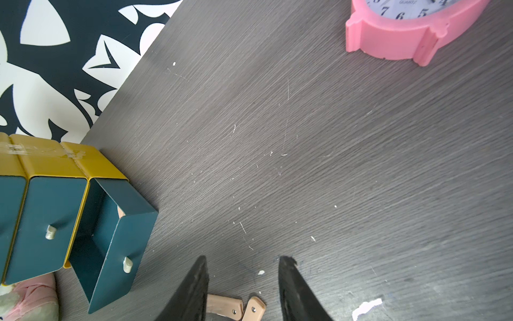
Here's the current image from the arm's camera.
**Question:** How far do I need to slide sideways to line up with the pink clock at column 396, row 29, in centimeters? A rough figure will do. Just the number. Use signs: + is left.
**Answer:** -13

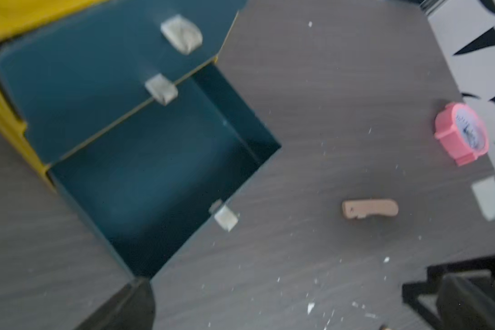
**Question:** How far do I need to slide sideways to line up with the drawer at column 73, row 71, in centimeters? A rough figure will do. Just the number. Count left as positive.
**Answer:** +12

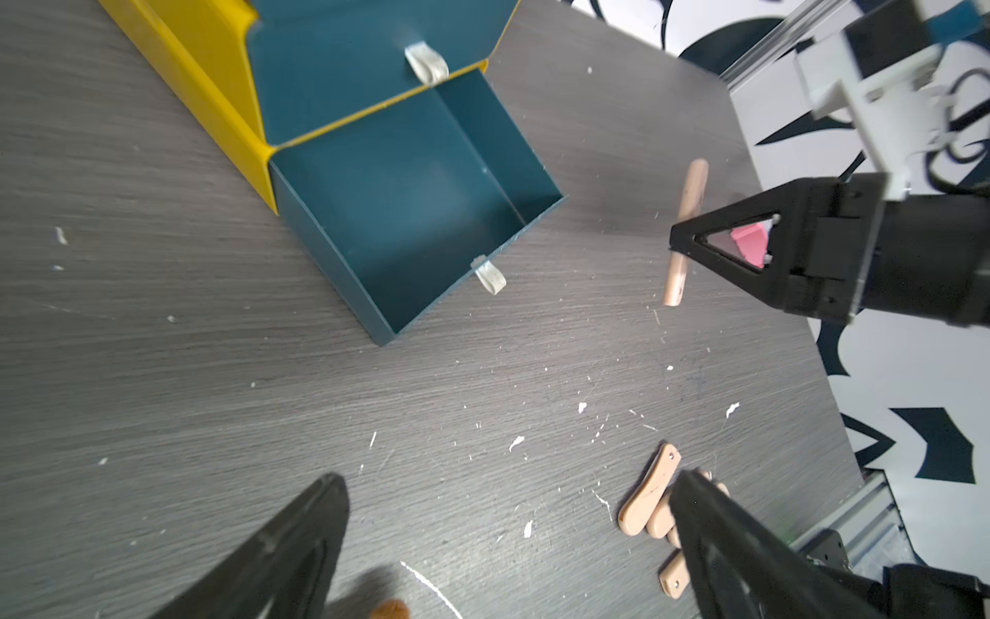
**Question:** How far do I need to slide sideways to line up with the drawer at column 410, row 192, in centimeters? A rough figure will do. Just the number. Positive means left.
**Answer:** +8

